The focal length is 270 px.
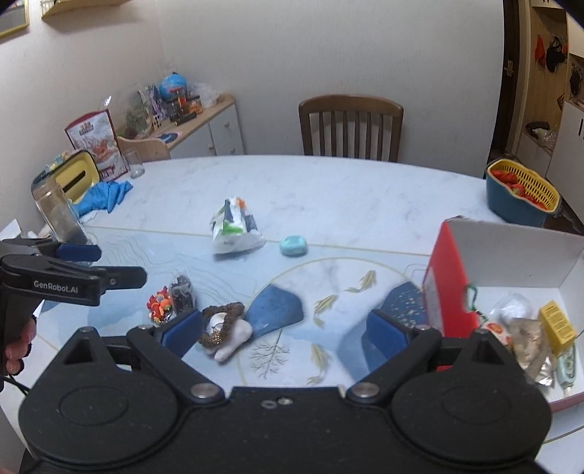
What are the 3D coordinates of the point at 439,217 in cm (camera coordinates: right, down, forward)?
(27.3, -5.6, 43.1)

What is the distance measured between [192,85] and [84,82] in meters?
0.55

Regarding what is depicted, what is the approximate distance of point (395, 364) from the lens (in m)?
0.07

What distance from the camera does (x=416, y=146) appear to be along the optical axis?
3.733 feet

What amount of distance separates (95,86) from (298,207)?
0.94m

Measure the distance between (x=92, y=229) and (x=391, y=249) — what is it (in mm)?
638

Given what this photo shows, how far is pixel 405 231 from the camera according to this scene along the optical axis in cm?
41.5

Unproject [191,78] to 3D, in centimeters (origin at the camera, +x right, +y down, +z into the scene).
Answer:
(-47.7, -85.1, 110.7)

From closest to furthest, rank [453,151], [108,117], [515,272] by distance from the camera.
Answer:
[515,272] < [108,117] < [453,151]

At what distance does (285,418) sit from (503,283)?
40.3cm

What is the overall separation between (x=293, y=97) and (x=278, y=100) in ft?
0.25

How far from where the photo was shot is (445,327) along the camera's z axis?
0.758 ft

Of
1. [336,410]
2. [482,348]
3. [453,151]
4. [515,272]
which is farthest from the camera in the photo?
[453,151]

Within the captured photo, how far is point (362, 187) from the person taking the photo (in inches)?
20.33

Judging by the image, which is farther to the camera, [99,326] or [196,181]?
[196,181]

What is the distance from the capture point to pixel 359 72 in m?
0.97

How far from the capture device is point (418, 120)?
41.29 inches

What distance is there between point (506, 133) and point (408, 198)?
2.93 meters

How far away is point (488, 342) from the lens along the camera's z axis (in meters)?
0.07

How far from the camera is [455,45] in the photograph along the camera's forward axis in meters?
0.74

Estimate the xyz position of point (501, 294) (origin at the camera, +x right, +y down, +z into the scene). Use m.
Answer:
(0.308, 0.065, 0.297)

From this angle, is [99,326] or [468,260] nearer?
[468,260]
